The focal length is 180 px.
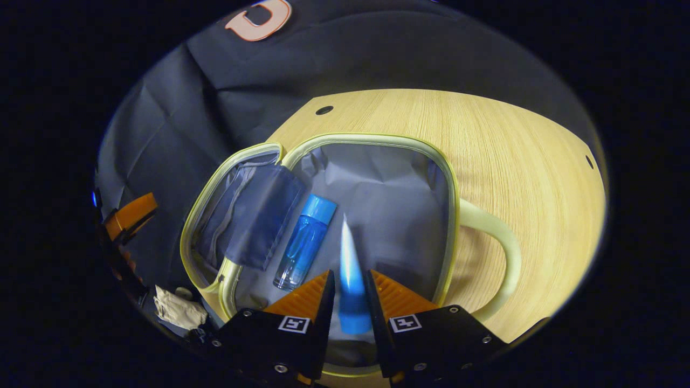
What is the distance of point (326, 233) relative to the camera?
0.707 feet

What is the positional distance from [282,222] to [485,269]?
0.259 m

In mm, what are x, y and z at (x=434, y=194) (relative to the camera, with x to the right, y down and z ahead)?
(103, -7, 191)

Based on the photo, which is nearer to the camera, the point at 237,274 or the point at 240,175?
the point at 237,274

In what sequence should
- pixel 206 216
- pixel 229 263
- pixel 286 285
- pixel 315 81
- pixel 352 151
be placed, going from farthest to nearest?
pixel 315 81 > pixel 206 216 > pixel 352 151 > pixel 286 285 > pixel 229 263

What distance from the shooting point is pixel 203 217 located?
28.1 cm

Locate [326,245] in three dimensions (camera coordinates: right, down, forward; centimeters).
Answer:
(-2.8, 6.5, 20.6)

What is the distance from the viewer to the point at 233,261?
0.488 feet

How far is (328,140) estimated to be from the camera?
22.2 cm

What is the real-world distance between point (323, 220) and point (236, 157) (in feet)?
0.878

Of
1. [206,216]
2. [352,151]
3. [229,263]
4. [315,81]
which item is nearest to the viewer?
[229,263]

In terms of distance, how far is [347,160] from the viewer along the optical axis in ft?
0.784

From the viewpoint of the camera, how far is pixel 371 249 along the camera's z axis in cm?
18.9

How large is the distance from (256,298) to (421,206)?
25.4 cm

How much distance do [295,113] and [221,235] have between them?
18.81 inches

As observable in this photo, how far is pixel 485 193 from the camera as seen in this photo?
0.183 meters

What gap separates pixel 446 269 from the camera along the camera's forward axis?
102 millimetres

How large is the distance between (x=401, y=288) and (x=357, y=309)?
3.9 cm

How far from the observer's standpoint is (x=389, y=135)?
183 mm

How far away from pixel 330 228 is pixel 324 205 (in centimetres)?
3.4

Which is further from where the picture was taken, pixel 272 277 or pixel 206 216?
pixel 206 216

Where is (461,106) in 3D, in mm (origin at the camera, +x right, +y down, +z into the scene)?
(260, -240, 278)

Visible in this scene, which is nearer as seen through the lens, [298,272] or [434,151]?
[434,151]
